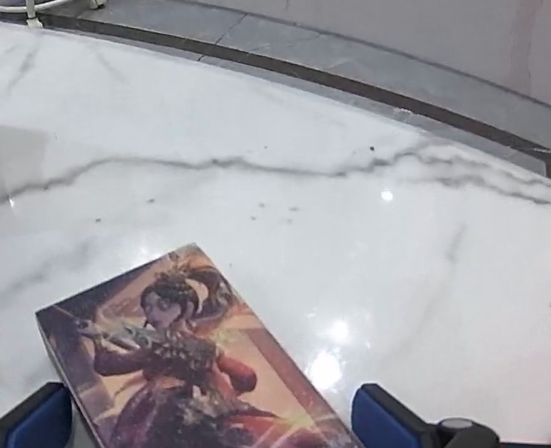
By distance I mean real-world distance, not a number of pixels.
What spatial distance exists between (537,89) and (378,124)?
1086mm

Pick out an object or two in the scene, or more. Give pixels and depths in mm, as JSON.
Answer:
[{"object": "card box", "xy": [199, 394], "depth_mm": 139}, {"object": "bench", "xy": [222, 176], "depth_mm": 239}]

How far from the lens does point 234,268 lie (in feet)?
0.666

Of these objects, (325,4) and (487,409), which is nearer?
(487,409)

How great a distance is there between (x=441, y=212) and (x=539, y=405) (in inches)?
3.78

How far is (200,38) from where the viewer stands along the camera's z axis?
46.95 inches

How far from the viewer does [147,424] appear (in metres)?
0.131

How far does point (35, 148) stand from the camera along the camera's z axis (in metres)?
0.241

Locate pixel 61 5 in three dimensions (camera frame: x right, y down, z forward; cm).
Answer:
(-48.3, -51.8, 115.7)

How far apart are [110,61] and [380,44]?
106.0 centimetres

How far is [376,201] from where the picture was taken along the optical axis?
0.238 m

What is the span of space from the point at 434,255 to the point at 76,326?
140 mm

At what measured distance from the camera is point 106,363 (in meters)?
0.142

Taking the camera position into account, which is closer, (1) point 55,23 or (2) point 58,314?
(2) point 58,314

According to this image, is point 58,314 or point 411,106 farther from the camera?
point 411,106

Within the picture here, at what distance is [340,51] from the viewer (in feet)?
3.998

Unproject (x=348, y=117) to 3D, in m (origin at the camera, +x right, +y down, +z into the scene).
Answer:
(0.038, -0.055, 0.282)

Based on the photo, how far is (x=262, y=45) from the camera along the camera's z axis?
47.06 inches
